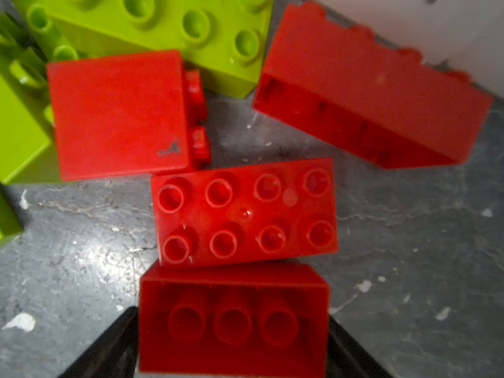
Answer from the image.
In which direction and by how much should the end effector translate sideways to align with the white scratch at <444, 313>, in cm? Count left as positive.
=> -9.7
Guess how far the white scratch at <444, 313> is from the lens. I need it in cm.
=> 9.6
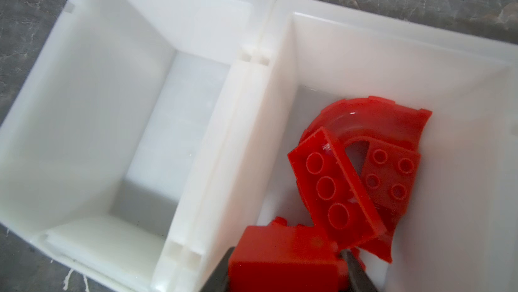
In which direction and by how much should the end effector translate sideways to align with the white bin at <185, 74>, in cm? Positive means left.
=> +9.3
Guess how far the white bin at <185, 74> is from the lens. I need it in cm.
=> 19.3
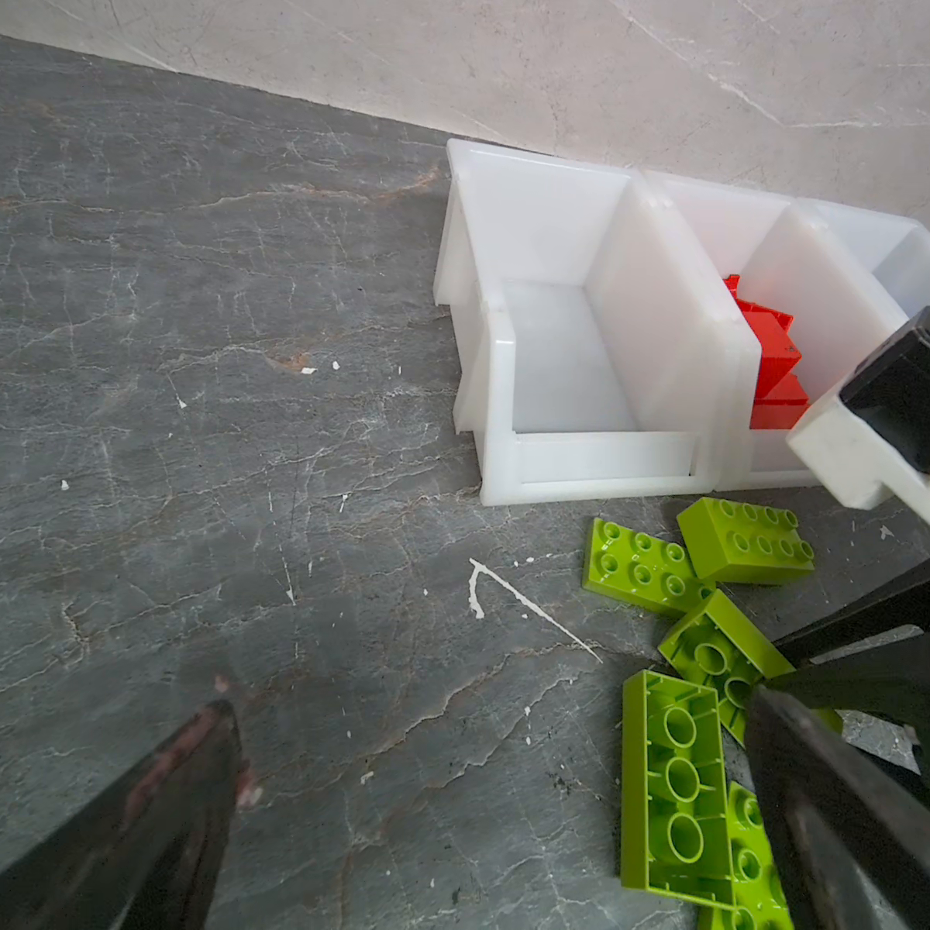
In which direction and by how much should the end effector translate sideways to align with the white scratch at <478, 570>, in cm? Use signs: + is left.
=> +0.8
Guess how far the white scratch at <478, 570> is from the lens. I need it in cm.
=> 23.4
